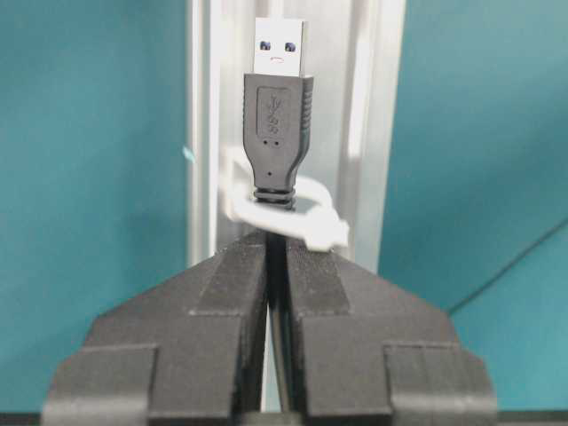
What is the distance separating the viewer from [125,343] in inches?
2.99

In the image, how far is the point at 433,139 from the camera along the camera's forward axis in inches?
8.67

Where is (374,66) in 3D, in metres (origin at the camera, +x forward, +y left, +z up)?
(0.194, -0.032, 0.052)

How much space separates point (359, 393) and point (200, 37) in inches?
5.25

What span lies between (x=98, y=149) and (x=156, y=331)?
111mm

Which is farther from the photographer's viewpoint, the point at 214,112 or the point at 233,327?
the point at 214,112

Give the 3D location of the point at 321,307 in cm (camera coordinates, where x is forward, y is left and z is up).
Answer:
(9.1, -0.7, -1.4)

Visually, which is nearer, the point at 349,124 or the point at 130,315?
the point at 130,315

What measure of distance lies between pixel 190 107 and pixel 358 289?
0.337 ft

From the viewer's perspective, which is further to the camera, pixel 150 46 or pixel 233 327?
pixel 150 46

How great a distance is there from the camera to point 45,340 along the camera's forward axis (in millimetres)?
189

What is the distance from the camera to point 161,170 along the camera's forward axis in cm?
18.5

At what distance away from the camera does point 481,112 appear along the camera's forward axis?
224 millimetres

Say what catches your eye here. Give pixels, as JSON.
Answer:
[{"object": "thin black USB cable", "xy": [277, 134]}]

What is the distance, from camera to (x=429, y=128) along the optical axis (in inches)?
8.58

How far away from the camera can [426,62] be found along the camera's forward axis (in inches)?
8.21

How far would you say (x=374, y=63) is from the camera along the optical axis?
194 mm

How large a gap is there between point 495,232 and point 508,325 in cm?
5.3
